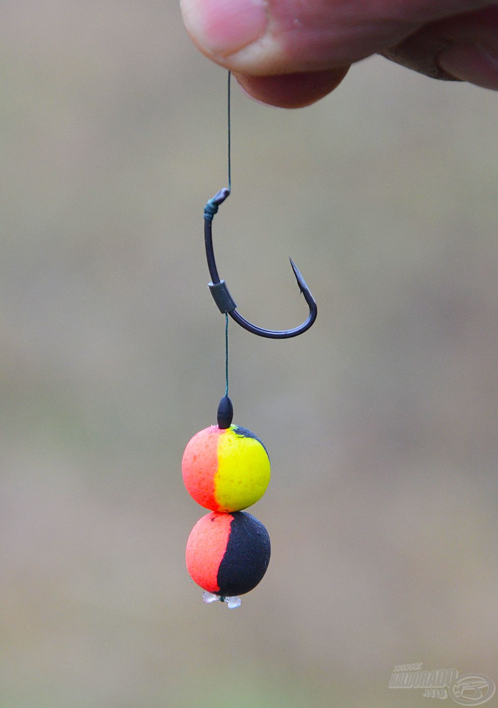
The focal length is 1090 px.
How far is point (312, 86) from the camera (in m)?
0.129
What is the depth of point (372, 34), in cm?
11.2
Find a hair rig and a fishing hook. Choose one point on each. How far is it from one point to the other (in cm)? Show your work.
Hair rig: at (228, 458), depth ≈ 12.2 cm
Fishing hook: at (225, 294), depth ≈ 12.5 cm
Gap in the image plane ≈ 1.9 cm
Depth gap = 12.5 - 12.2 = 0.3 cm
Total distance = √(gap in the image plane² + depth gap²) = √(1.9² + 0.3²) = 1.9 cm
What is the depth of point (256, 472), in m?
0.124
